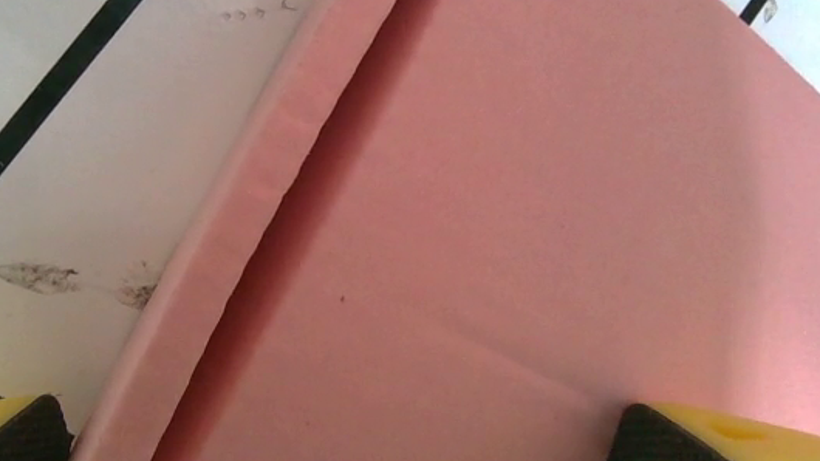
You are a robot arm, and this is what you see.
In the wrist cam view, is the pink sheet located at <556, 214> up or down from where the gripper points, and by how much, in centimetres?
up: 3.6 centimeters
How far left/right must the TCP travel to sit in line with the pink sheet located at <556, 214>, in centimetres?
right: 2.7 centimeters
